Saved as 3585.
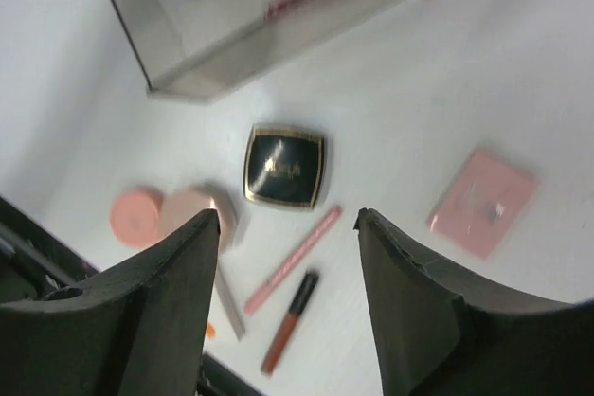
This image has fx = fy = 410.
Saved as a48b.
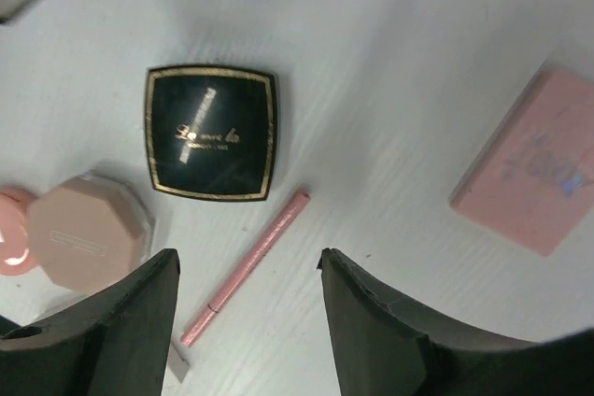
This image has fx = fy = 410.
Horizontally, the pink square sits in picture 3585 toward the right.
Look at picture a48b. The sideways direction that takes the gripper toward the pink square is right.
